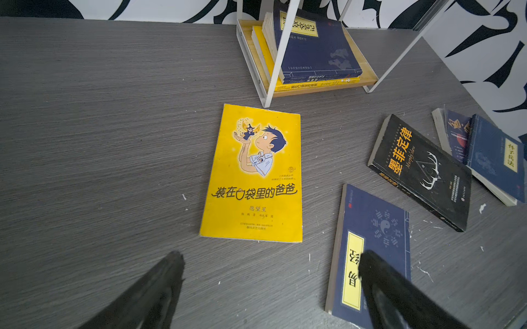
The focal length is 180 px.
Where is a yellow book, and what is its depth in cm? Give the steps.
Position in the image: (254, 176)
Endpoints: (250, 239), (259, 108)
Span in pixels = sqrt((259 - 250)**2 + (239 - 108)**2) = 131 px
Physical span ~ 21.1 cm
Depth = focal length * physical span / span in pixels = 180 * 21.1 / 131 = 29.0 cm
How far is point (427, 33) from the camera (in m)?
0.715
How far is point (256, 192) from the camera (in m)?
0.287
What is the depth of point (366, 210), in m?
0.322
